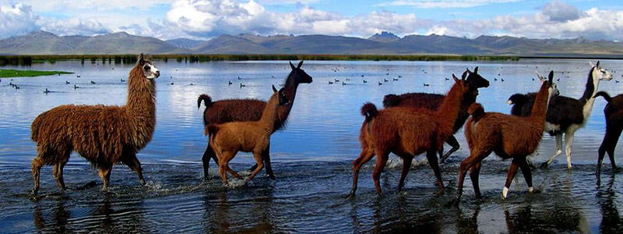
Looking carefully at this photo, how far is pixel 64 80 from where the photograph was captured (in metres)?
36.3

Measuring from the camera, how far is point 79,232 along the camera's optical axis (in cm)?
607

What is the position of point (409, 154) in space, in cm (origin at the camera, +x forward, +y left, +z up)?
(784, -127, -48)

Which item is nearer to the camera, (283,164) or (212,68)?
(283,164)

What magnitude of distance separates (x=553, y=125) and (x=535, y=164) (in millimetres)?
754

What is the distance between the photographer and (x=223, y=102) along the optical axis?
1013cm

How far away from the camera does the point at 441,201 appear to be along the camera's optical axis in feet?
24.3

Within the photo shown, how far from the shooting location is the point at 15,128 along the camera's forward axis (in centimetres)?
1433

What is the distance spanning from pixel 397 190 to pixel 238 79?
31.7 metres

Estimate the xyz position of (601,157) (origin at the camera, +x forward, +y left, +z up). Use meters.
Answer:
(9.17, -4.42, -0.61)

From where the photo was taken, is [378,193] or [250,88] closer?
[378,193]

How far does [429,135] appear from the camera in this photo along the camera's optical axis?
7.62 metres

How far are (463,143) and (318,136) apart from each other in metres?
3.19

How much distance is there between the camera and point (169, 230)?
619 centimetres

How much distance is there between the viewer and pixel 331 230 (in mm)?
6191

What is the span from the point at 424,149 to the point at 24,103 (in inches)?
689

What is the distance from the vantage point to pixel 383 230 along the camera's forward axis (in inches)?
243

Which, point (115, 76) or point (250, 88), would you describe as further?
point (115, 76)

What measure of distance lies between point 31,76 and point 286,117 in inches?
1365

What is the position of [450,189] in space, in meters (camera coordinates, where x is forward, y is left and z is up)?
(8.11, -1.87, -0.97)

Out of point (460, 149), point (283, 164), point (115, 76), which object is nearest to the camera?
point (283, 164)

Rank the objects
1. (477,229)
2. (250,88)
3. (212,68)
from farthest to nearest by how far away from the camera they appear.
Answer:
(212,68) → (250,88) → (477,229)

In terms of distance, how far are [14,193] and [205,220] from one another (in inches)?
117
